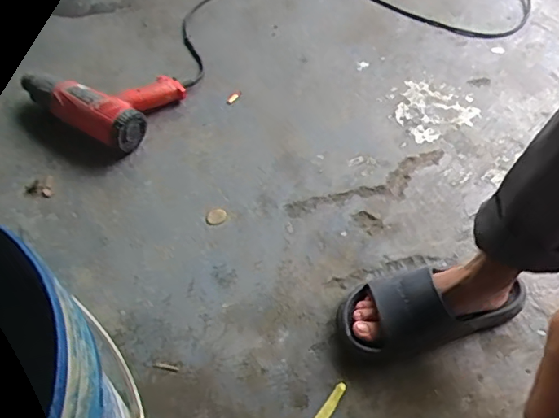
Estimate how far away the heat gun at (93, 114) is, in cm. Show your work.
Opposite edges: (22, 87), (185, 90)
Physical size ≈ 27.7 cm
Size in the image = √((185 - 22)² + (90 - 87)²) = 163 px
Focal length ≈ 520 px
Depth = focal length × physical size / size in the image = 520 × 27.7 / 163 = 88.4 cm
